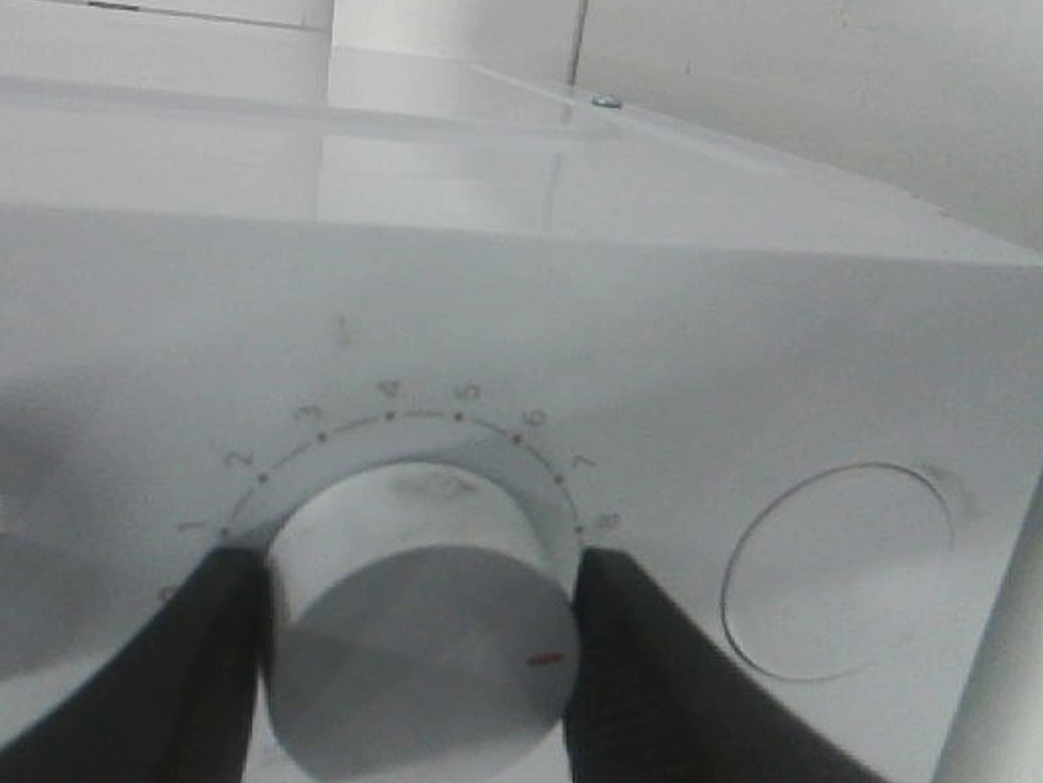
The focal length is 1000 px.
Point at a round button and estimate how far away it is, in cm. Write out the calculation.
Pixel: (837, 543)
Endpoints: (729, 638), (945, 508)
Span in the image = √((945 − 729)² + (638 − 508)²) = 252 px
Real span ≈ 3.3 cm
Depth = focal length × real span ÷ span in the image = 1000 × 3.3 ÷ 252 = 13.1 cm
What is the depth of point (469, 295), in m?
0.112
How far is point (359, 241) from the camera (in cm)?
10.8
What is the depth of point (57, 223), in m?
0.102
